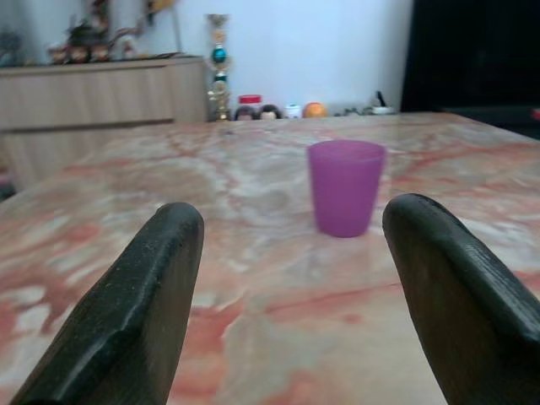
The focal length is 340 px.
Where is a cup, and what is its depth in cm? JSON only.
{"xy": [355, 186], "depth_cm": 30.0}
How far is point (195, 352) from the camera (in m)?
0.21
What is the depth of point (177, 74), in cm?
106.1
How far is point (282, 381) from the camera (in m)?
0.19
